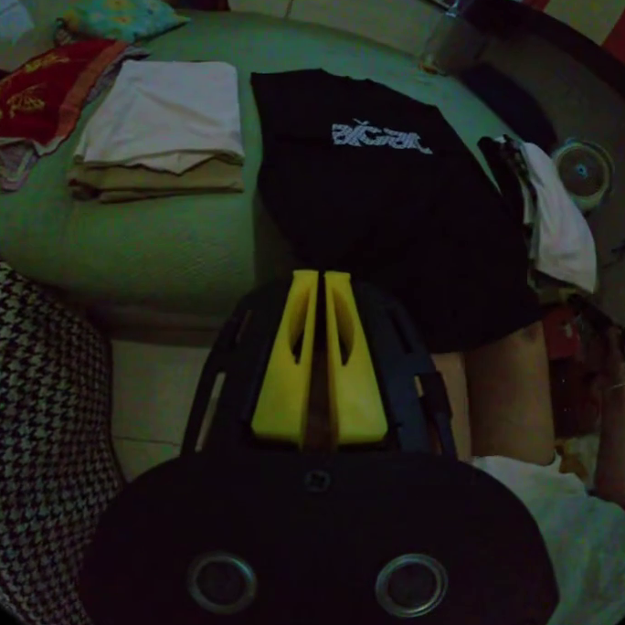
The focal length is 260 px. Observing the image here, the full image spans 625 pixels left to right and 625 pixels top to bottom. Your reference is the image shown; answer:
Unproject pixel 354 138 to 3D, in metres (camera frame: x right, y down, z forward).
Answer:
(0.151, -0.628, 0.789)

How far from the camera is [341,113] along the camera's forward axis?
2.716 feet

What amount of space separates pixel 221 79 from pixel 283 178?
49.0cm

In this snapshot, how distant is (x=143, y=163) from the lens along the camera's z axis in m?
0.499

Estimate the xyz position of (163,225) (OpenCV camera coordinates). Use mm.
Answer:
(-376, -209, 555)

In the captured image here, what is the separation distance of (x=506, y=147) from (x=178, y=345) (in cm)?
196.2

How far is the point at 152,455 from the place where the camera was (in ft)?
3.441

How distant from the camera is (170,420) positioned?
1133 mm

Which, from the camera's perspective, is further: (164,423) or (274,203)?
(164,423)

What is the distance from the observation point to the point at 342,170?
72.3cm

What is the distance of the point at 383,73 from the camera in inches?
48.48

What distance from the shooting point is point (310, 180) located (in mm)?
678

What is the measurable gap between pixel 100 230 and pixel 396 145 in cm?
103.4

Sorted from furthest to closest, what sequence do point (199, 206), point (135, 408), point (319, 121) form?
point (135, 408) > point (319, 121) > point (199, 206)

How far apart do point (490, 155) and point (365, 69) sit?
1.000 meters

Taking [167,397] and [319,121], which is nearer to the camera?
[319,121]

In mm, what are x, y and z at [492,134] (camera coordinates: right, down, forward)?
(1331, -1282, 1302)

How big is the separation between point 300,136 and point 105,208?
24.79 inches

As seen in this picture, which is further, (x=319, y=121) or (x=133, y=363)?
(x=133, y=363)

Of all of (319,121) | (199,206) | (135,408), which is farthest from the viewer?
(135,408)

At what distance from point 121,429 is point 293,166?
1.438 metres

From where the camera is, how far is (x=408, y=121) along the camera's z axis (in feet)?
3.035

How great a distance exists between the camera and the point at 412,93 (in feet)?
3.937
